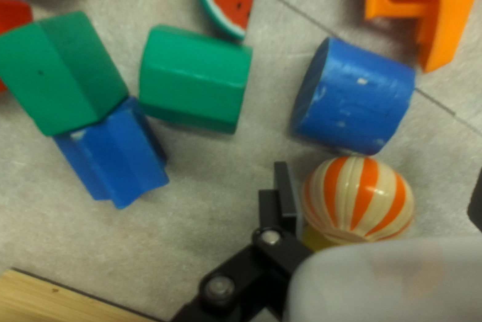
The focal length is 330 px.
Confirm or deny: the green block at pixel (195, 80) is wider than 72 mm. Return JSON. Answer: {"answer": false}
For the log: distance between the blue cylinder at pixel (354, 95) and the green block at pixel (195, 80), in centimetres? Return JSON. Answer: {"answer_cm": 6.3}
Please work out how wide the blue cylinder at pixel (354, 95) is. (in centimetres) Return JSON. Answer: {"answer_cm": 4.6}
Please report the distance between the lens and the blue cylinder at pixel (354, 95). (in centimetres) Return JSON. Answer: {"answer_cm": 13.4}
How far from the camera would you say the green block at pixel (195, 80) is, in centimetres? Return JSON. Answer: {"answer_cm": 12.5}
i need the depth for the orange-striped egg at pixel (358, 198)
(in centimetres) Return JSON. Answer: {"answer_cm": 14.4}
